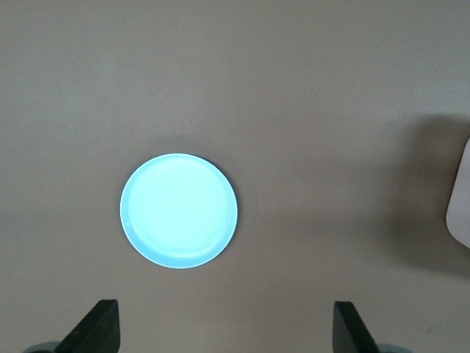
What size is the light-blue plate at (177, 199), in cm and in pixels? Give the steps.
True size ≈ 18.6 cm
Edge pixels: (120, 210), (236, 210)
Apparent size = 236 - 120 = 116 px
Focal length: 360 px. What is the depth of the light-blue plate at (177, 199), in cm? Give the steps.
Distance from the camera = focal length × true size / apparent size = 360 × 18.6 / 116 = 57.7 cm
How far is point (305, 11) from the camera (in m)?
0.55
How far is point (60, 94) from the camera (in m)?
0.57
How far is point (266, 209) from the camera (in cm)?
59.5
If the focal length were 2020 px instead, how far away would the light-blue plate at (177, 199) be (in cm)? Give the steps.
Distance from the camera = focal length × true size / apparent size = 2020 × 18.6 / 116 = 323.9 cm
